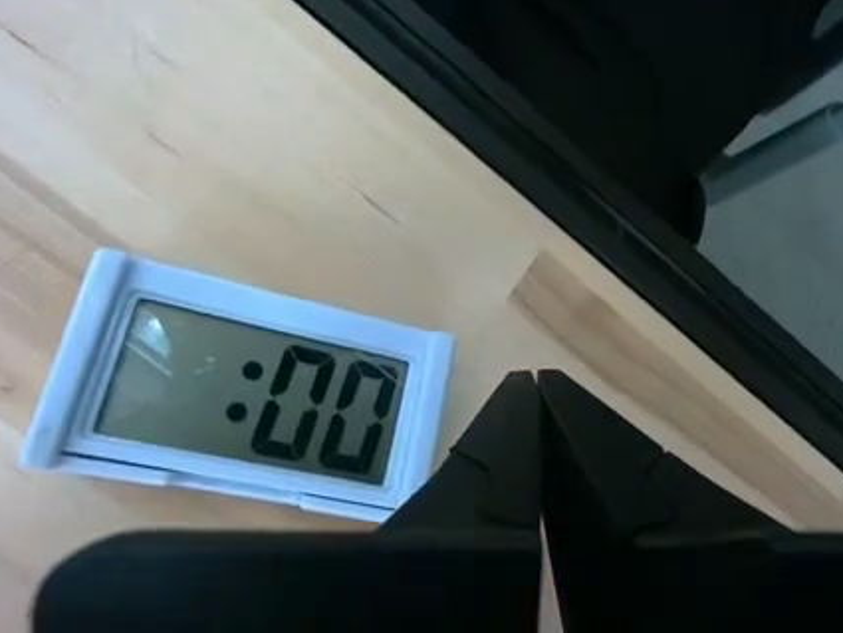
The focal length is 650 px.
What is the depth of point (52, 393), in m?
0.09
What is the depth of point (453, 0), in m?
0.15
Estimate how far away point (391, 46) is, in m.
0.14
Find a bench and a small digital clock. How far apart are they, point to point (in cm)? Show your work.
Bench: pixel (0, 137), depth ≈ 11.3 cm
Small digital clock: pixel (233, 389), depth ≈ 10.3 cm
Difference across the image ≈ 6.2 cm
Depth difference = 11.3 − 10.3 = 1.0 cm
Total distance = √(difference across the image² + depth difference²) = √(6.2² + 1.0²) = 6.3 cm
